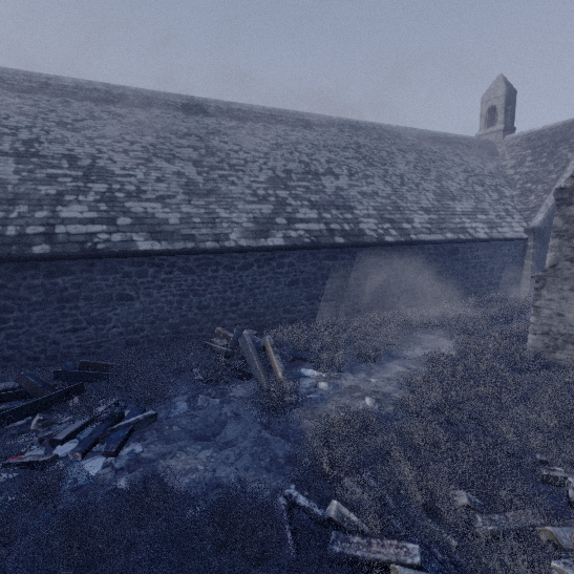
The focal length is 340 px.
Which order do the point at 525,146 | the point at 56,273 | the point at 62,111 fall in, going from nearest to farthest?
the point at 56,273 → the point at 62,111 → the point at 525,146

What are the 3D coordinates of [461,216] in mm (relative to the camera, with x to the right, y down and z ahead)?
(7344, -2974, 14178)

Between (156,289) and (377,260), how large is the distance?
7195mm

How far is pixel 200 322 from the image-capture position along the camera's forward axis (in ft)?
30.4

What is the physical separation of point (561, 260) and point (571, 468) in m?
4.91

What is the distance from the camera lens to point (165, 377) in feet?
23.0

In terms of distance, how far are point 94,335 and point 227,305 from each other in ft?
11.0

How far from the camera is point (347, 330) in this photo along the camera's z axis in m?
10.2

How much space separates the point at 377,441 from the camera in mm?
4771

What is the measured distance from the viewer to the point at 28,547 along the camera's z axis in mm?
3300

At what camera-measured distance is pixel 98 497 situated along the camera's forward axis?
3.88m

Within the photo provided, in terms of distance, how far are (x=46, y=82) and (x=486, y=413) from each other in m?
16.5

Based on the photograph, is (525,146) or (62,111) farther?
(525,146)

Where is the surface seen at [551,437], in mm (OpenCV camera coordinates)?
(3636, 2059, 4701)

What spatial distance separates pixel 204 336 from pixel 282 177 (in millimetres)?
6474

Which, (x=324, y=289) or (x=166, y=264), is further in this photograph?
(x=324, y=289)

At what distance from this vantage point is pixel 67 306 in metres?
7.85

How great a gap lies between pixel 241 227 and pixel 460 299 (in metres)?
9.50

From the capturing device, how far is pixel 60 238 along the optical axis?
304 inches

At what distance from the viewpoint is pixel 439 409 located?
581 centimetres

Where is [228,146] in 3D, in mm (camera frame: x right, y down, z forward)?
(-2257, -5412, 12771)

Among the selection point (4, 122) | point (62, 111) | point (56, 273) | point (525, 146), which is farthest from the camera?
point (525, 146)

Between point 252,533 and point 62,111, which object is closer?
point 252,533
